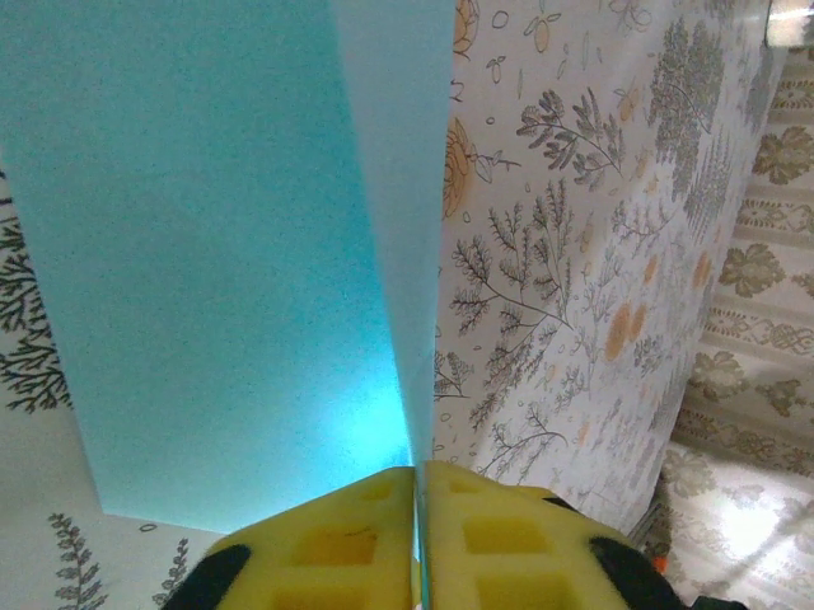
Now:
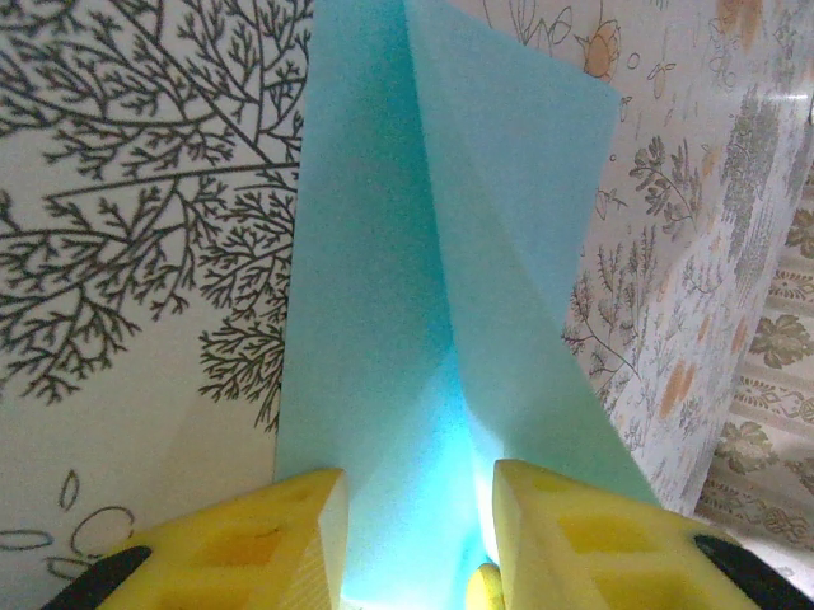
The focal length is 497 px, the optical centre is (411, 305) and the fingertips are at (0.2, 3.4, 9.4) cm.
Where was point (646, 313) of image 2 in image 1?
[568, 265]
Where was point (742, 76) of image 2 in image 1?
[659, 12]
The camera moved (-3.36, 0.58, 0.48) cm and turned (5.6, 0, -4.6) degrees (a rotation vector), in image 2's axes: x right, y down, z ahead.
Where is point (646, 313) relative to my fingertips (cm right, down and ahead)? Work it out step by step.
Match in image 1: (568, 265)
Lens distortion: small
Without the rotation = (568, 265) rotated by (-5.6, 0, 4.6) degrees = (568, 326)
Parallax in x = 568 - 646 = -78 px
Pixels from centre = 568 - 411 = 157 px
Depth = (focal length × move right - pixels from centre × move ahead) / parallax = (497 × (-3.36) - 157 × 0.48) / (-78) = (-1669.92 - 75.36) / (-78) = -1745.28 / (-78) = 22.4 cm
Right of the camera = (x - centre x) × depth / focal length = (646 - 411) × 22.4 / 497 = 10.6 cm
Down from the camera = (y - centre y) × depth / focal length = (313 - 305) × 22.4 / 497 = 0.4 cm
From the fingertips = (right, down, depth) - fingertips = (10.6, 0.4, 22.4) - (0.2, 3.4, 9.4) = (10.4, -3.0, 13.0) cm
Is that point where the fingertips would close? no
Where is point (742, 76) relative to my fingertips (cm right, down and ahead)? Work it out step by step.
Match in image 1: (659, 12)
Lens distortion: small
Without the rotation = (659, 12) rotated by (-5.6, 0, 4.6) degrees = (667, 93)
Parallax in x = 667 - 742 = -75 px
Pixels from centre = 667 - 411 = 256 px
Depth = (focal length × move right - pixels from centre × move ahead) / parallax = (497 × (-3.36) - 256 × 0.48) / (-75) = (-1669.92 - 122.88) / (-75) = -1792.8 / (-75) = 23.9 cm
Right of the camera ≈ 16.1 cm
Down from the camera ≈ -11.2 cm
From the fingertips = (right, down, depth) - fingertips = (16.1, -11.2, 23.9) - (0.2, 3.4, 9.4) = (15.9, -14.6, 14.5) cm
Is that point where the fingertips would close? no
